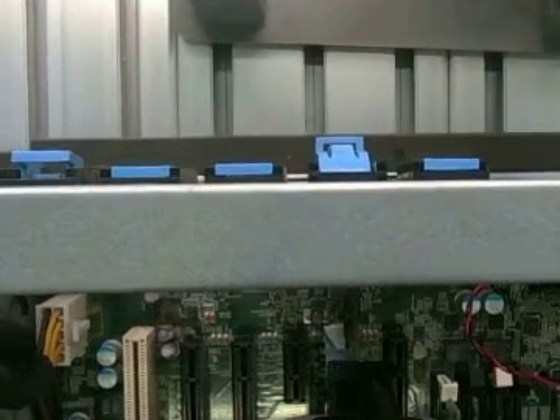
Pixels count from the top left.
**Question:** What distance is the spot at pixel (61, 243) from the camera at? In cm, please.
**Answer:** 10 cm from the camera.

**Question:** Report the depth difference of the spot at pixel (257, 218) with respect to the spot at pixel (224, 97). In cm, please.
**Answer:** Close to -17 cm.

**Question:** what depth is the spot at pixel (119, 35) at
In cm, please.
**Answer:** Depth: 27 cm.

